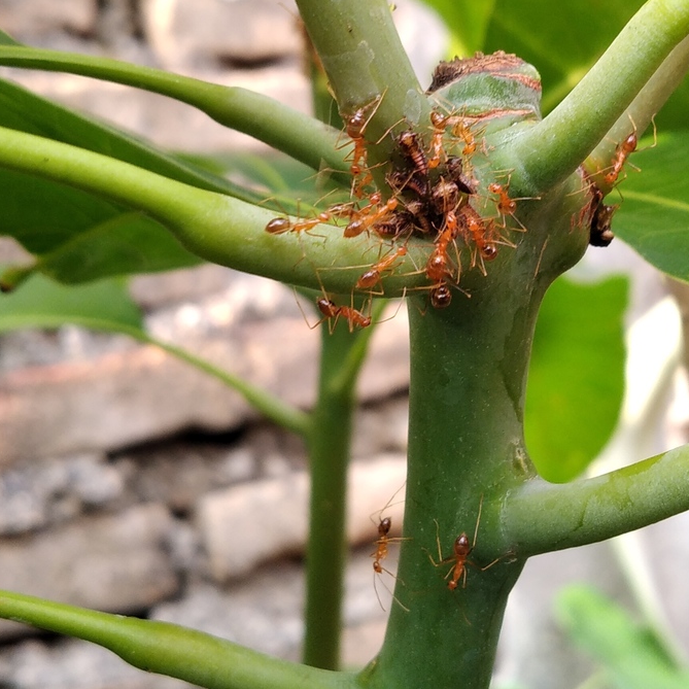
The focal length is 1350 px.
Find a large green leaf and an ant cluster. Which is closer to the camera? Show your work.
Large green leaf: pixel (56, 205), depth ≈ 18.2 cm
Ant cluster: pixel (415, 206), depth ≈ 13.1 cm
Compare the depths: 13.1 < 18.2
Closer to the camera: ant cluster
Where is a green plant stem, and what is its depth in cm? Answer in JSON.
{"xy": [464, 467], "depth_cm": 13.6}
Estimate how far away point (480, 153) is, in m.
0.132
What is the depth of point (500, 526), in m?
0.133
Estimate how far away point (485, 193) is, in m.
0.129
